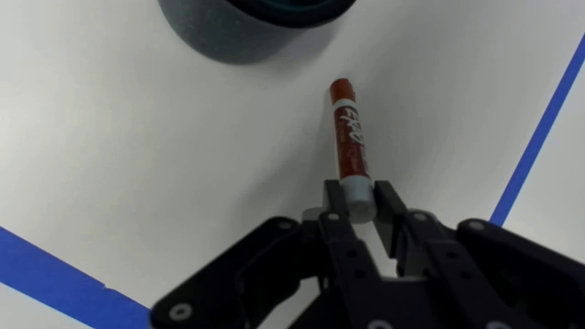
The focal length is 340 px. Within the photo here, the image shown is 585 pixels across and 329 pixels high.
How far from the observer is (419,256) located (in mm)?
101

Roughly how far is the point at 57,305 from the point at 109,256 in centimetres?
3.7

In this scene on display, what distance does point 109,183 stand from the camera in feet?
0.667

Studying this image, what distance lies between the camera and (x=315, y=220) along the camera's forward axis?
134mm

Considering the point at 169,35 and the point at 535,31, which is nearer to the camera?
the point at 169,35

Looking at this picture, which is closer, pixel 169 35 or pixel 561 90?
pixel 169 35

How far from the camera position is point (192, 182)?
224mm

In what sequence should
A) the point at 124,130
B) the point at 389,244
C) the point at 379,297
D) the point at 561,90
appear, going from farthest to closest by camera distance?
the point at 561,90
the point at 124,130
the point at 389,244
the point at 379,297

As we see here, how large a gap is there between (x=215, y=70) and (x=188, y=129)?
44 mm

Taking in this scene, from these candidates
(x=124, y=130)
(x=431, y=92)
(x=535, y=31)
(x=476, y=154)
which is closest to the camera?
(x=124, y=130)

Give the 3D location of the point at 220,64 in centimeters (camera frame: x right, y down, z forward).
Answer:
(-5.0, -7.0, 22.9)

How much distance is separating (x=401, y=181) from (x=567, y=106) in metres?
0.294

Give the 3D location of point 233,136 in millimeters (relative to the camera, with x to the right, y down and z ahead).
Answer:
(-43, -21, 236)

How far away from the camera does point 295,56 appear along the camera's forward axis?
25.5 centimetres

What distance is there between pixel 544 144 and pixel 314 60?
330mm

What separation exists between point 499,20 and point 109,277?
0.433m

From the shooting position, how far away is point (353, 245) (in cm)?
10.2

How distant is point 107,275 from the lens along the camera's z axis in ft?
0.672

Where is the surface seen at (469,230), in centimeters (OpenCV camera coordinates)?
(6.0, 2.3, 11.6)

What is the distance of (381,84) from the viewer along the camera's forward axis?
0.293 metres

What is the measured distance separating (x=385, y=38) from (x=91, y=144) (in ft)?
0.793

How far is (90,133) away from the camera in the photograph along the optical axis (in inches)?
7.78

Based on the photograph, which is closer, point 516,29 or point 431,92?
point 431,92
